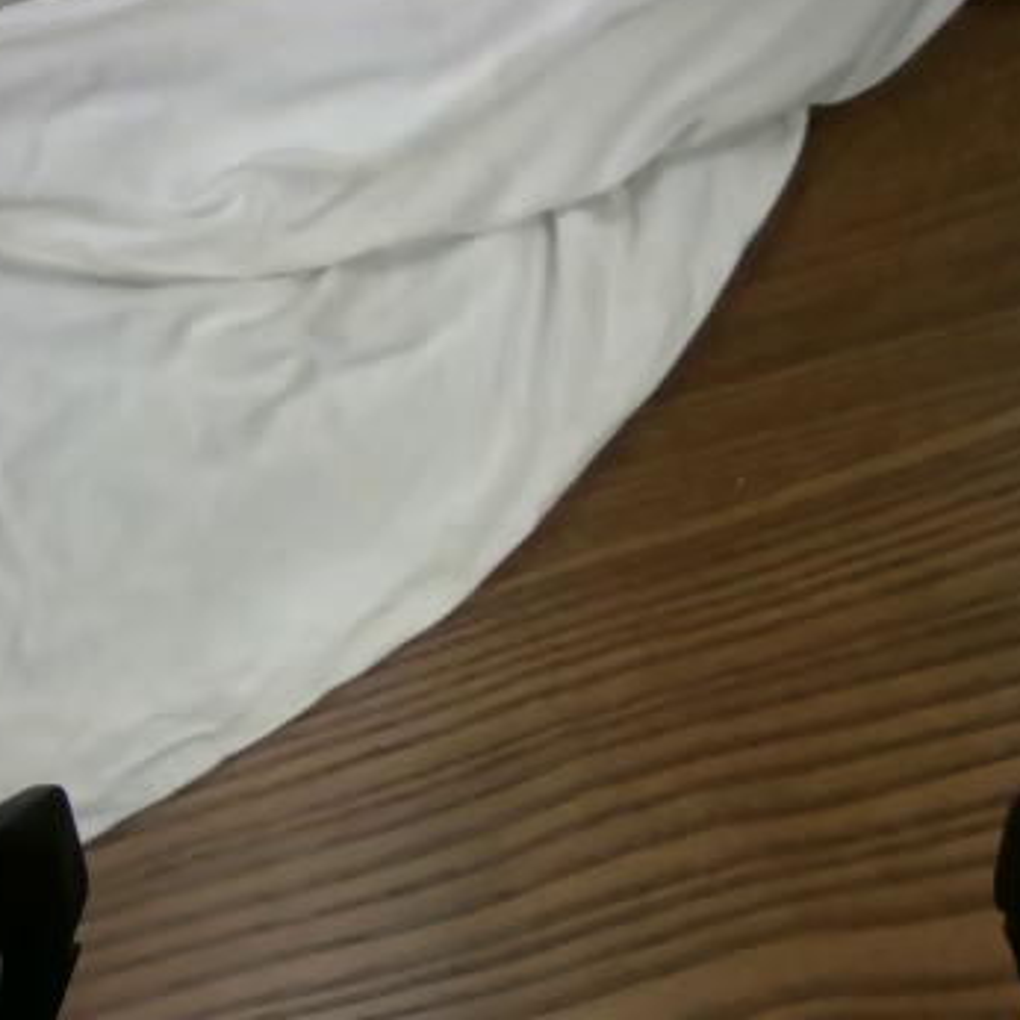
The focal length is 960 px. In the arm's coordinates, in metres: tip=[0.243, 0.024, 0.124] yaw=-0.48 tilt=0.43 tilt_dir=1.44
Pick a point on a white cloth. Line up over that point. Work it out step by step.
White cloth: at (178, 269)
Where the gripper would land: (652, 620)
Offset right in the picture ~ -0.123 m
Offset up in the picture ~ 0.087 m
Picture right, in the arm's axes = (cos(yaw), sin(yaw)) = (cos(-0.48), sin(-0.48)) = (0.887, -0.462)
Picture up, in the arm's axes = (-sin(yaw), cos(yaw)) = (0.462, 0.887)
Move = offset right * picture right + offset up * picture up = -0.123 * (0.887, -0.462) + 0.087 * (0.462, 0.887) = (-0.069, 0.134) m
Target = tip + move = (0.243, 0.024) + (-0.069, 0.134) = (0.174, 0.158) m
Distance to move = sqrt((-0.069)**2 + 0.134**2) = 0.151 m
Lined up before the move (within 0.02 m)? 0.151 >= 0.02, so no
